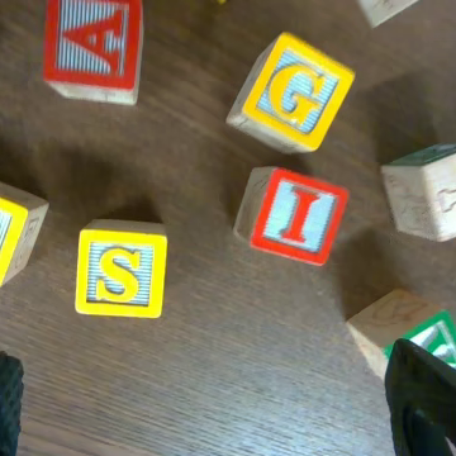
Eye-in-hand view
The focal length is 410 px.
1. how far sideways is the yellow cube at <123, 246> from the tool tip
left 2.3 centimeters
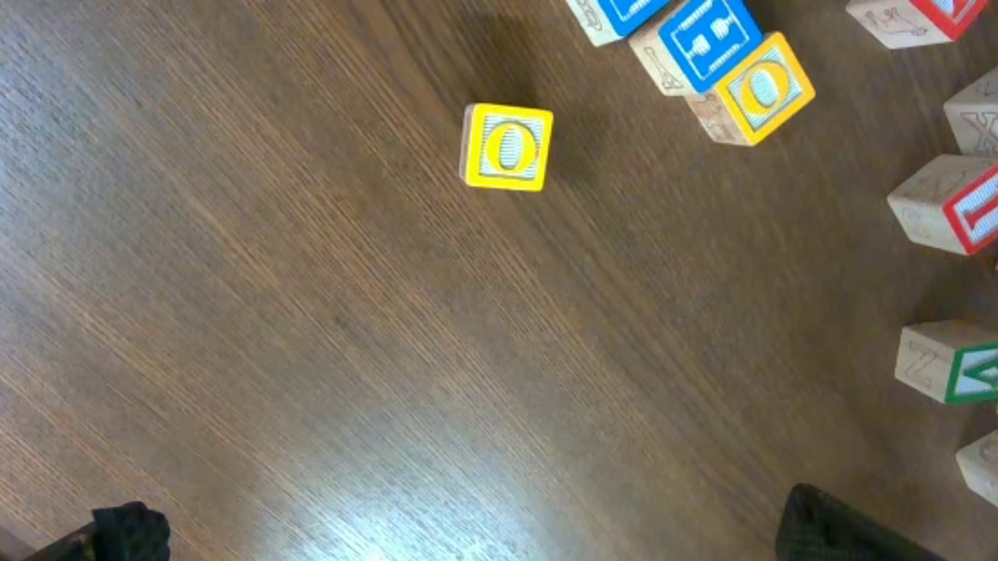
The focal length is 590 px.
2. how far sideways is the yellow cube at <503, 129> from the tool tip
right 1.9 centimeters
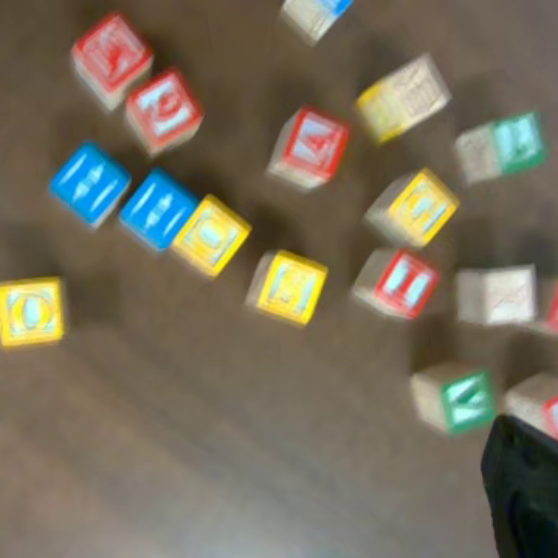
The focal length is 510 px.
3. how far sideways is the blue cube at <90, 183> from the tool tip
left 5.9 centimeters
